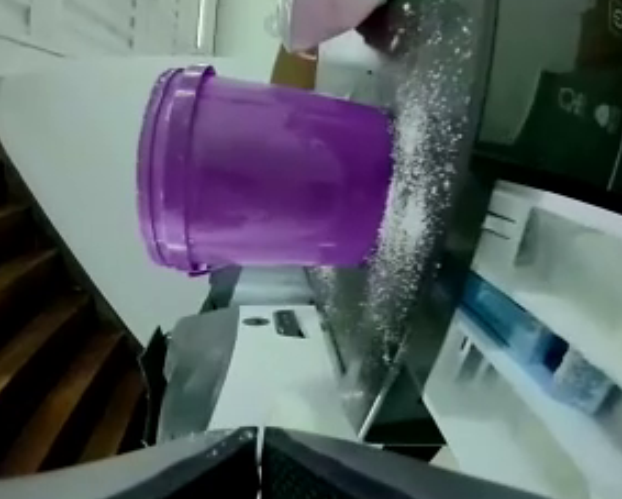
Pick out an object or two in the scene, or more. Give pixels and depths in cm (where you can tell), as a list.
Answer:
- purple plastic bucket [262, 170]: 20.7 cm
- white plastic detergent drawer [620, 311]

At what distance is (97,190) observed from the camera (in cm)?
140.6

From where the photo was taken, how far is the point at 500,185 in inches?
7.00

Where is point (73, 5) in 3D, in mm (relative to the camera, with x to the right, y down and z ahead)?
(-1770, -1964, 1888)

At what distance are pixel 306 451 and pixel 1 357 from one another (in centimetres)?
144.1

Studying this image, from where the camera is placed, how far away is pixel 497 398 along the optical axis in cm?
21.0

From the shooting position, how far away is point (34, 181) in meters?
1.31

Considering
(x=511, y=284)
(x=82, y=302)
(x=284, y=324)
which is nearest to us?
(x=511, y=284)

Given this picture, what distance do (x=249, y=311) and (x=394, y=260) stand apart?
1.813ft

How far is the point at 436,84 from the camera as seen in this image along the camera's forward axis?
6.59 inches

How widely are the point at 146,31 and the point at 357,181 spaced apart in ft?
13.72

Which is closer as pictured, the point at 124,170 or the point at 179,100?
the point at 179,100

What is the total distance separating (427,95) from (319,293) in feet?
0.92

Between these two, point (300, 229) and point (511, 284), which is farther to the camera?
point (300, 229)

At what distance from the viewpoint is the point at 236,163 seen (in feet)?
0.66

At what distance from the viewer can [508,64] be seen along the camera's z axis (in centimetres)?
13.1

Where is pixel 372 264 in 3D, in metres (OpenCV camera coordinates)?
(0.045, 0.011, 0.242)

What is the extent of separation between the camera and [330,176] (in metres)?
0.22
